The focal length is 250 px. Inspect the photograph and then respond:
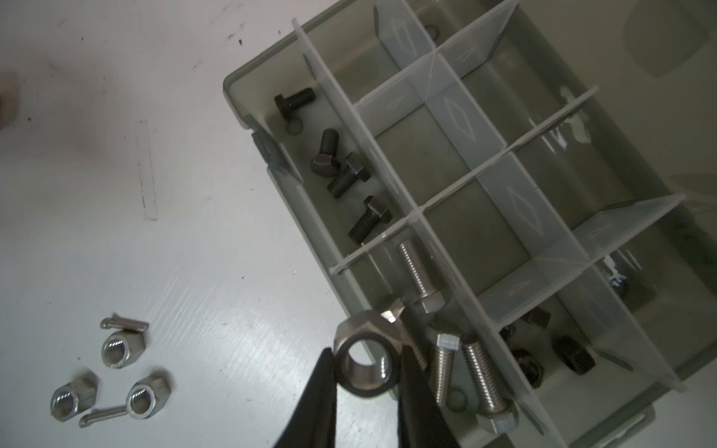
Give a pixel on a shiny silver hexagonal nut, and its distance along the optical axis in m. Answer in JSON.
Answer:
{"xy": [357, 327], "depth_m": 0.088}

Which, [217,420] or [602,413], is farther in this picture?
[217,420]

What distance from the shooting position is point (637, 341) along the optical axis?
13.7 cm

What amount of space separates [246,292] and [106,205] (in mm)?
151

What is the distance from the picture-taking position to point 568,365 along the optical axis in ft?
0.57

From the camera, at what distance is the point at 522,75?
0.638 ft

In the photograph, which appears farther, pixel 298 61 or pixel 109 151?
pixel 109 151

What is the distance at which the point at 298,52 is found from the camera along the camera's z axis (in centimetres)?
18.9

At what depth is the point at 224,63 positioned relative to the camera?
234 mm

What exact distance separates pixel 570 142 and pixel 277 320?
25.8 centimetres

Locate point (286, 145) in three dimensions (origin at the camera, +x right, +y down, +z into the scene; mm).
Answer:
(-69, -58, 215)

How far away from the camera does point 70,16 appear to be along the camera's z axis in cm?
25.3

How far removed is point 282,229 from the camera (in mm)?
210

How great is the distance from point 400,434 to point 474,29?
20.0 centimetres

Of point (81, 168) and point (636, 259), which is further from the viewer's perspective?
point (81, 168)

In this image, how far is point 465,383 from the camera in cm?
18.2

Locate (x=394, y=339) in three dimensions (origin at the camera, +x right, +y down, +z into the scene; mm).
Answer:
(9, 39, 85)

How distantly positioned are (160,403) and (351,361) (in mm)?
208

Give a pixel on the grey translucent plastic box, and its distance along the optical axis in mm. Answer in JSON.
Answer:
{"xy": [446, 162], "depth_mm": 205}
